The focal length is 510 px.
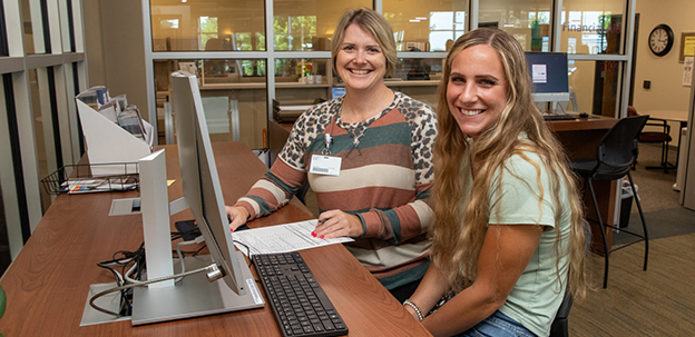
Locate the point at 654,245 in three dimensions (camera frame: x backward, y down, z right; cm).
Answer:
(-347, 52, 209)

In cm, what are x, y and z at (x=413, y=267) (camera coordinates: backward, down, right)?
(-154, 30, 20)

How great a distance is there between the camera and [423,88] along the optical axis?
12.7ft

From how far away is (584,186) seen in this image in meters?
3.29

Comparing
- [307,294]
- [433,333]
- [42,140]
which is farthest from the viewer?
[42,140]

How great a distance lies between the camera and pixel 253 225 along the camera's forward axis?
1470 millimetres

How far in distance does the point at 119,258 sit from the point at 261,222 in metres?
0.42

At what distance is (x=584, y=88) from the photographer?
4023 mm

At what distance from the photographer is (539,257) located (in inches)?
45.1

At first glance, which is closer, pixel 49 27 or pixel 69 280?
pixel 69 280

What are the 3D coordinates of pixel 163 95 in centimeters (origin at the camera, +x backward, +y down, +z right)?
(-311, -45, -113)

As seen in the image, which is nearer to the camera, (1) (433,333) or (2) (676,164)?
(1) (433,333)

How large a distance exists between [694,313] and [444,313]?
203cm

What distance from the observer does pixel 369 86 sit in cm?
159

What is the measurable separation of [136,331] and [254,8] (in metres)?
2.87

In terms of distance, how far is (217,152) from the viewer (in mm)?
2482

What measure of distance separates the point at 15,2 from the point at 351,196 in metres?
1.34

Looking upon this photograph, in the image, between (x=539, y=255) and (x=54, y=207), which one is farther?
(x=54, y=207)

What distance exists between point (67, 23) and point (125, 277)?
259 centimetres

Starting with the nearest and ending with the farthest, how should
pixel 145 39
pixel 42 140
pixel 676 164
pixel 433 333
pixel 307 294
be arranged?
pixel 307 294
pixel 433 333
pixel 42 140
pixel 145 39
pixel 676 164

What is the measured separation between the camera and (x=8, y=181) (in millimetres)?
1758

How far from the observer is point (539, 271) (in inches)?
45.3

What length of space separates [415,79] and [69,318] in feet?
10.6
